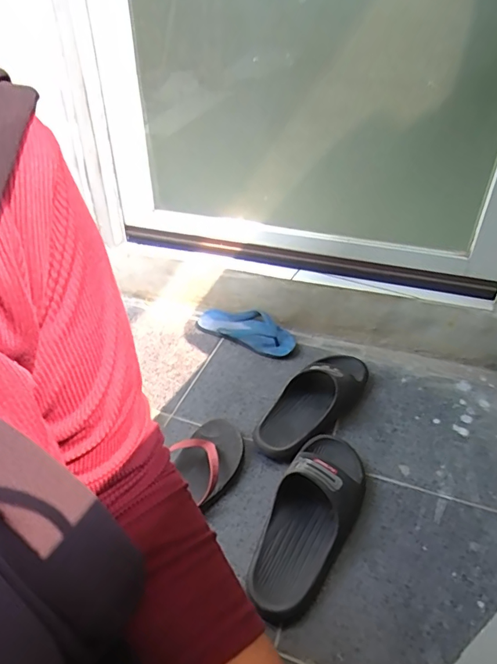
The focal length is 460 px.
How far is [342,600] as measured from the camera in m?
0.599

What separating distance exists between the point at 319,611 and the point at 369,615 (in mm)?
64

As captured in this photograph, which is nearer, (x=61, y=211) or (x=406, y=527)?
(x=61, y=211)

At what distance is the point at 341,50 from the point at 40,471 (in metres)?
0.846

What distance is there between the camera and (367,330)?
98.0 centimetres

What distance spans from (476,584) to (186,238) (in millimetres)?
835

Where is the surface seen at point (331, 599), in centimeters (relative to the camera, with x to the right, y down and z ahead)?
(10.8, 35.0, 59.9)

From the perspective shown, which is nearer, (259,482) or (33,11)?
(259,482)

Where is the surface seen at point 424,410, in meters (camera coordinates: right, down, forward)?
(0.330, 0.147, 0.856)

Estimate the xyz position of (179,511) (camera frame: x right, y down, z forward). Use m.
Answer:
(-0.049, 0.127, 0.325)

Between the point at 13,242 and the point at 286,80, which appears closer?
the point at 13,242

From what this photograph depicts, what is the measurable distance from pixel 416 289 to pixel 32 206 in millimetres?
859

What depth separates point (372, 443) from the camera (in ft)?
2.627

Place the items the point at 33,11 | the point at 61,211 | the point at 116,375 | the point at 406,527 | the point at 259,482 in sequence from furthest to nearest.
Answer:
the point at 33,11 > the point at 259,482 > the point at 406,527 > the point at 116,375 > the point at 61,211

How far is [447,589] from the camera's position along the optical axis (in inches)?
24.11

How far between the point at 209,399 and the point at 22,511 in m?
0.711

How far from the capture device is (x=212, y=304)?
3.571ft

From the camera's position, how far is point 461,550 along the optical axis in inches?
25.71

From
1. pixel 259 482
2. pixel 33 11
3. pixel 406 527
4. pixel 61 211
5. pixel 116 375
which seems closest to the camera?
pixel 61 211

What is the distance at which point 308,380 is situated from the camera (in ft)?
2.830

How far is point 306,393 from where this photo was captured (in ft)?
2.814

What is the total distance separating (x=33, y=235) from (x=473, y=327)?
0.881 metres

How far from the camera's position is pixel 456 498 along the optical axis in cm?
71.7
